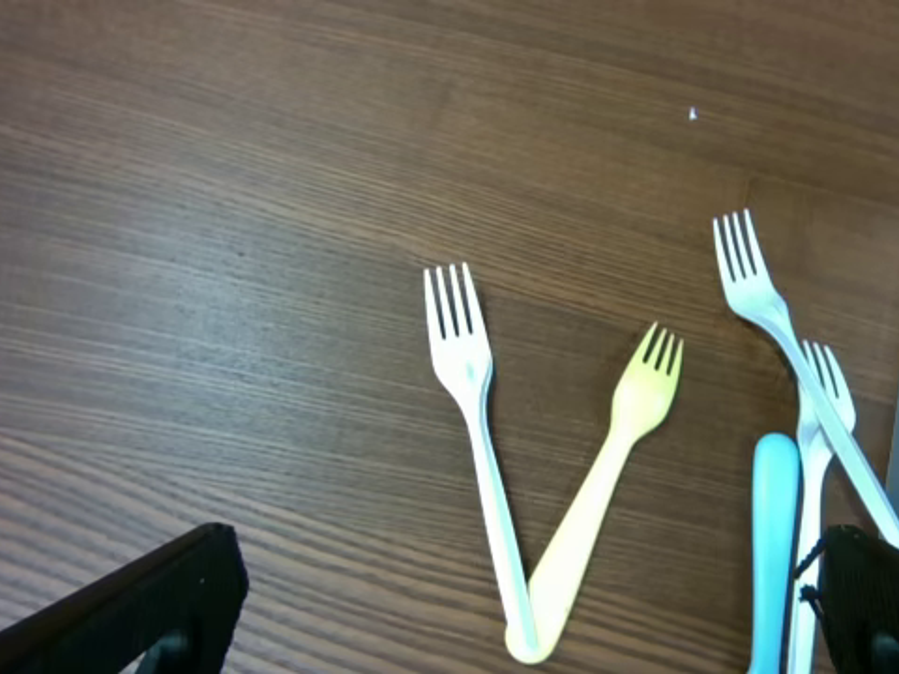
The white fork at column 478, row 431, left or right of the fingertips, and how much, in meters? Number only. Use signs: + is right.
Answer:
-0.024
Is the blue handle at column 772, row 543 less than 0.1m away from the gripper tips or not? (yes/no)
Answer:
No
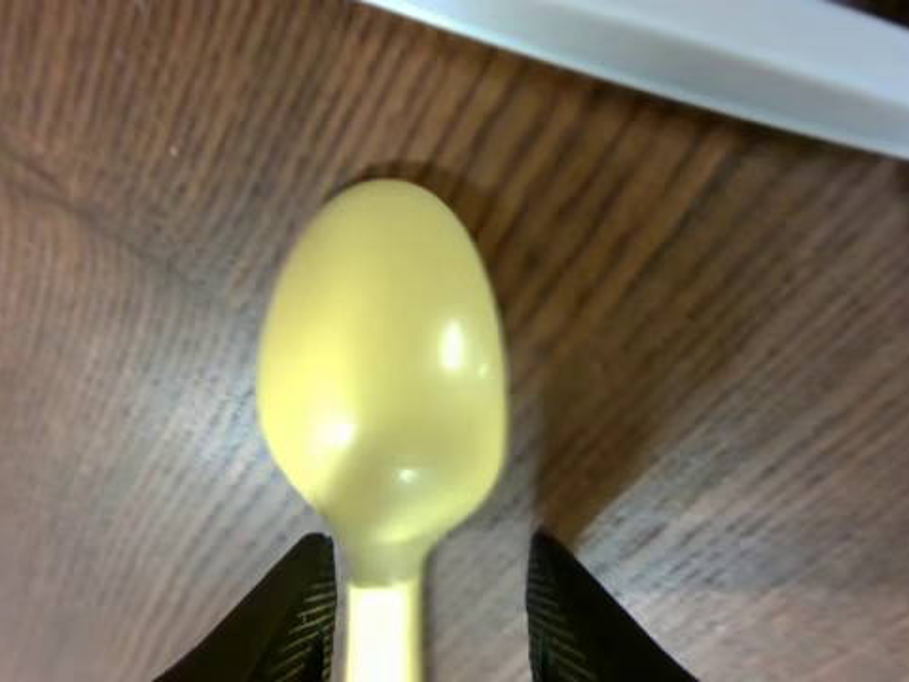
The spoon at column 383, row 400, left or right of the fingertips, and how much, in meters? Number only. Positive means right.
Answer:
-0.006
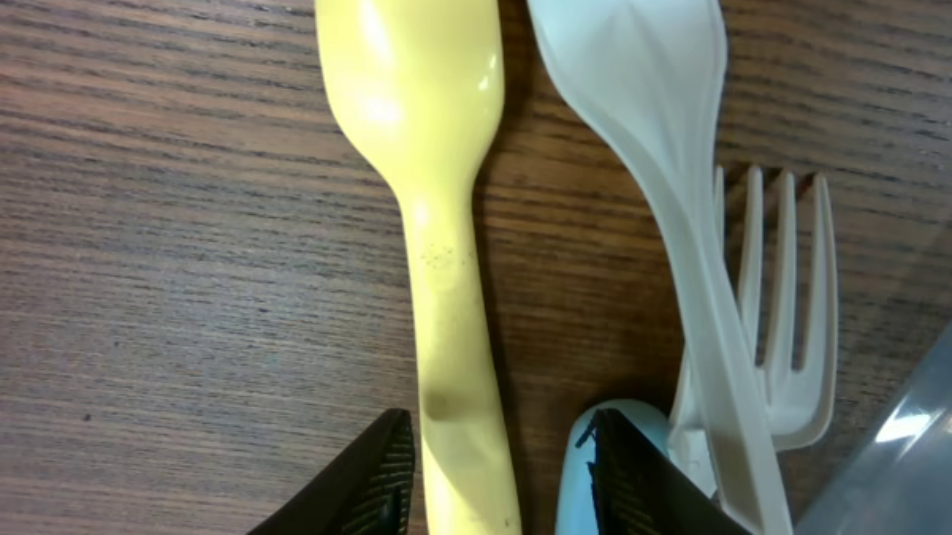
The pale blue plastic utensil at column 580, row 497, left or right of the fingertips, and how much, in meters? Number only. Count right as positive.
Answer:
0.017
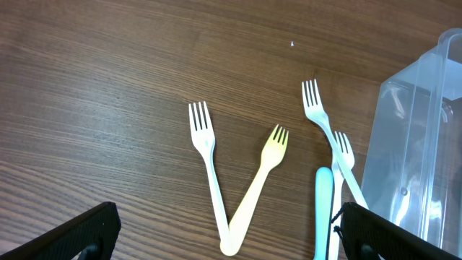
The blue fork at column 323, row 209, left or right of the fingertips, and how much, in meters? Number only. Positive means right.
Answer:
0.106
